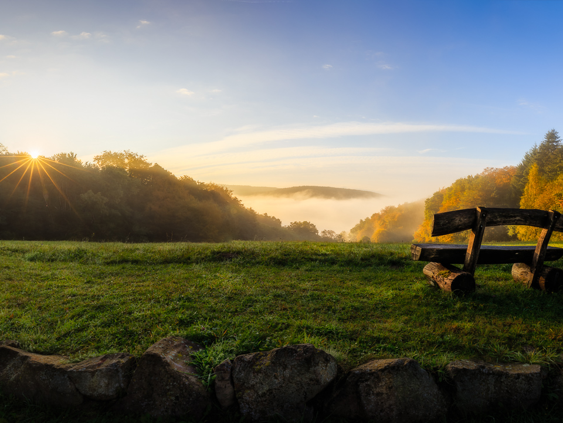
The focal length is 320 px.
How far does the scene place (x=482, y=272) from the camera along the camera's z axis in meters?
8.60

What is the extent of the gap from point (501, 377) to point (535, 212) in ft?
14.9

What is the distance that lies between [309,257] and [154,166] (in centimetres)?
3830

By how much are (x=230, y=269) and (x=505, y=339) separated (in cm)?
628

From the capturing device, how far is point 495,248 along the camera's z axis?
6.87 meters

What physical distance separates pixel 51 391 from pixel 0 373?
2.78 feet

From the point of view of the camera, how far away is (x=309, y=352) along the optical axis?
134 inches

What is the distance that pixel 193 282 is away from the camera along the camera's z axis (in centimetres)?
724

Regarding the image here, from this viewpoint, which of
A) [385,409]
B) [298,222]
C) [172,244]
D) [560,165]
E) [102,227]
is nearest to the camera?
[385,409]

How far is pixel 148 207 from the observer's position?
114 ft

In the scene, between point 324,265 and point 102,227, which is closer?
point 324,265

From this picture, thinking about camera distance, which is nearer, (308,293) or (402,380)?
(402,380)

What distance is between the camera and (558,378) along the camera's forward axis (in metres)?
3.52

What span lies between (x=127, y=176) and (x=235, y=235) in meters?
15.1

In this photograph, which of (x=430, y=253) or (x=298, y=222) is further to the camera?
(x=298, y=222)

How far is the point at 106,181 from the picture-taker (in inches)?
1323

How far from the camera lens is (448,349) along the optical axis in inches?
165

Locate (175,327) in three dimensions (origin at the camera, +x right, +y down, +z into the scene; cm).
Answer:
(-157, 172, 476)

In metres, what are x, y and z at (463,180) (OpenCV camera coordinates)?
(35.13, -6.01, 59.61)

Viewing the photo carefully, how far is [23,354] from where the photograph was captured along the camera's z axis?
13.1ft

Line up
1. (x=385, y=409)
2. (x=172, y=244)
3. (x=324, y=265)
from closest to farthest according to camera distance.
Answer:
(x=385, y=409), (x=324, y=265), (x=172, y=244)

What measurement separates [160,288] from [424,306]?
5264mm

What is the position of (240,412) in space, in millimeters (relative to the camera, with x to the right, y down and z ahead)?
(-422, 2099, 3318)
